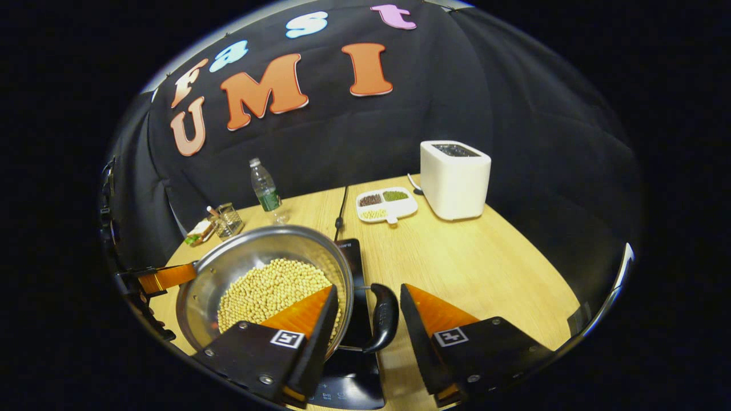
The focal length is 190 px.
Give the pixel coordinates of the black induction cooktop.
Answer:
(349, 374)

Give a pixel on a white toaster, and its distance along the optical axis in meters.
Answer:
(455,179), 0.304 meters

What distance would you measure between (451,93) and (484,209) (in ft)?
1.786

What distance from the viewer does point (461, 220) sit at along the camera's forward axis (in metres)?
0.366

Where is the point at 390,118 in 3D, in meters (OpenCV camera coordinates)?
(0.089, -0.377, 0.581)

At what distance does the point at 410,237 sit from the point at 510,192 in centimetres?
66.6

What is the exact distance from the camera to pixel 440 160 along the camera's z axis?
309 millimetres

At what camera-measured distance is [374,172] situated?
69.6 cm

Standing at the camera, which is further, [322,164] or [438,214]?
[322,164]

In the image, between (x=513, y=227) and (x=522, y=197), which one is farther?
(x=522, y=197)

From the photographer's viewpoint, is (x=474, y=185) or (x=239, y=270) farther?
(x=474, y=185)

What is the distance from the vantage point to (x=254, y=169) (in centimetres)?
41.2

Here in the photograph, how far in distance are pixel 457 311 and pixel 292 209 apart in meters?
0.577

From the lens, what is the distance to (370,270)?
30.2 centimetres

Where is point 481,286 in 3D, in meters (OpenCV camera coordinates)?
(0.177, 0.135, 0.217)

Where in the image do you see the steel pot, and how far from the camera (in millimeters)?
(257, 248), 260 millimeters

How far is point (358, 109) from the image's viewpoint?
1.812 ft

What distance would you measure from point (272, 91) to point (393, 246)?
0.706 metres

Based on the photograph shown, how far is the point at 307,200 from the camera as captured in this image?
61.1 cm

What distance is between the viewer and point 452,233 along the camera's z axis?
33.8 cm
